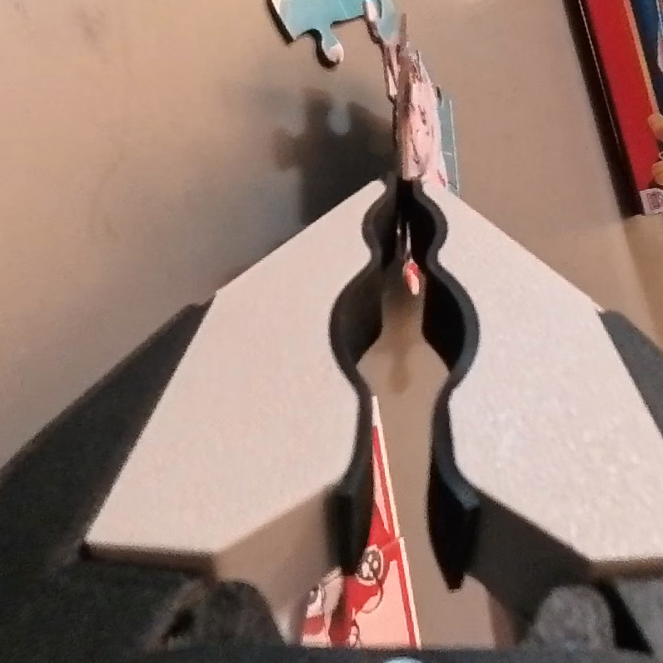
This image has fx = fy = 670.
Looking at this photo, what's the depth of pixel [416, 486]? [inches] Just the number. 8
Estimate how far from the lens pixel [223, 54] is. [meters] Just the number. 0.17
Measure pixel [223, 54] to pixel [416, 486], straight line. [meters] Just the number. 0.14
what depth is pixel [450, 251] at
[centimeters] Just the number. 10
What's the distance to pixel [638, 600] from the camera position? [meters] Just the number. 0.06
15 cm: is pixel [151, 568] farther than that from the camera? No
